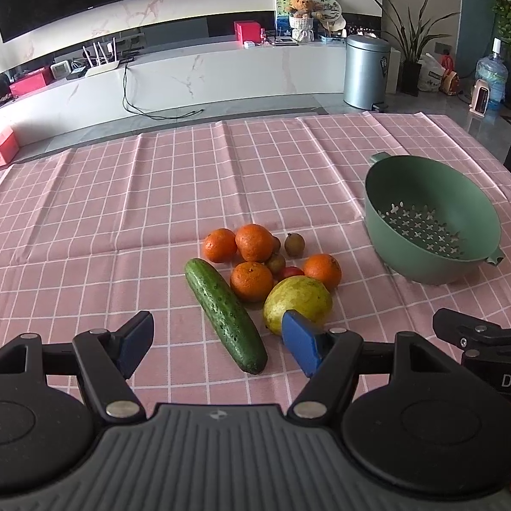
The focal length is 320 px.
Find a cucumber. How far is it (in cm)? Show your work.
Pixel: (224, 315)
Endpoints: (211, 324), (243, 305)
Apparent size = √((243 - 211)² + (324 - 305)²) = 37 px
Actual size ≈ 3.7 cm
Distance from the camera = focal length · actual size / apparent size = 320 · 3.7 / 37 = 32.0 cm
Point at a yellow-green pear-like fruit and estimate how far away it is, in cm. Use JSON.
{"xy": [297, 300], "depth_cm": 28.2}
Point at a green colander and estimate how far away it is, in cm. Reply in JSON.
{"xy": [428, 221], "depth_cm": 39.9}
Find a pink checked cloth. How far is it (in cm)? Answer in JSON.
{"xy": [130, 212], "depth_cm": 48.4}
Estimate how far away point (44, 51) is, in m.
1.523
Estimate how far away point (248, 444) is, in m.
0.051
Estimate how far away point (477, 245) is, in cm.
31.8
